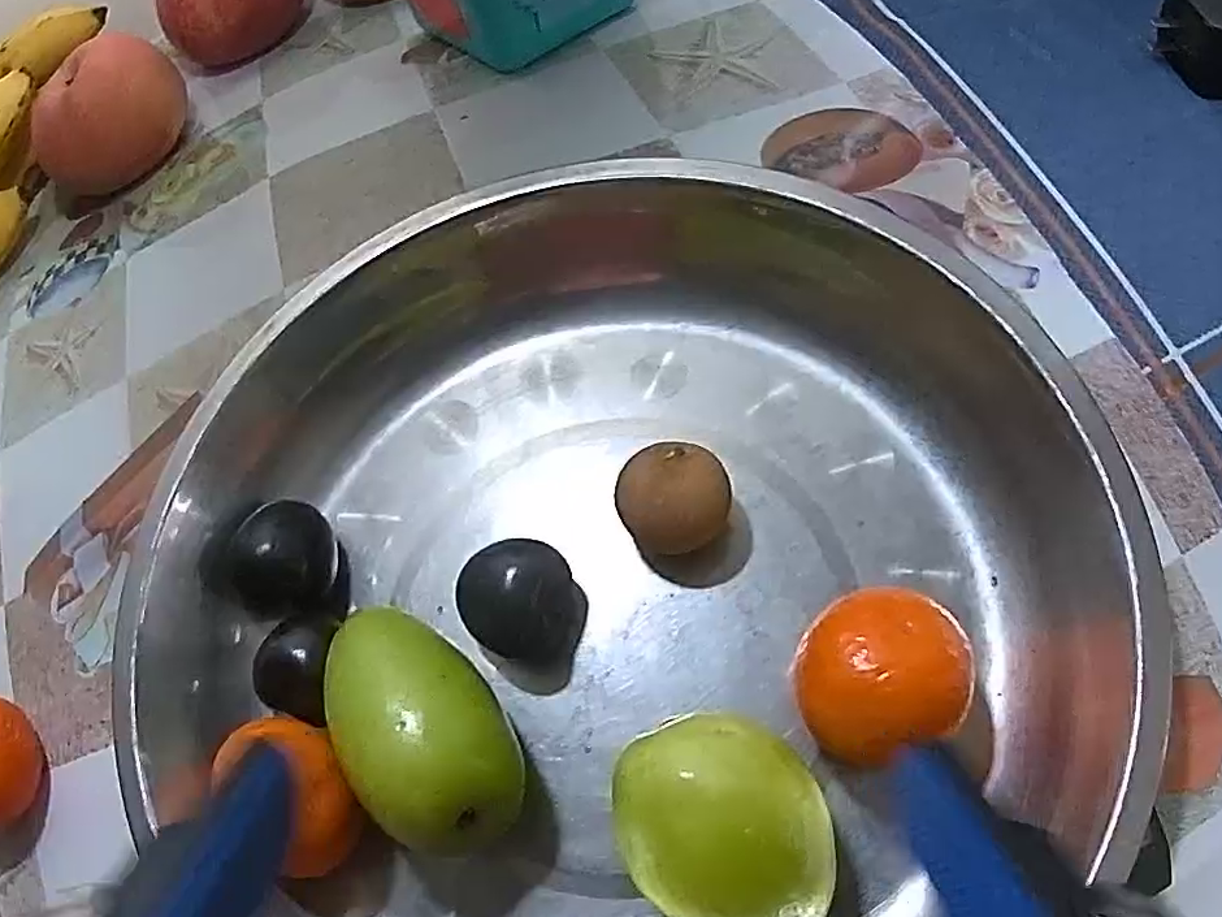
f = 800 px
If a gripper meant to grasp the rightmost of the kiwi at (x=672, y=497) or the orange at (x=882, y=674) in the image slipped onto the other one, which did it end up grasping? The kiwi
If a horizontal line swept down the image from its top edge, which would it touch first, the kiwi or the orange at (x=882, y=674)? The kiwi
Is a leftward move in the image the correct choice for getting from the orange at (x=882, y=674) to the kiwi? Yes
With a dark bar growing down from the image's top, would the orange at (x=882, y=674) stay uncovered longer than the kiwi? Yes
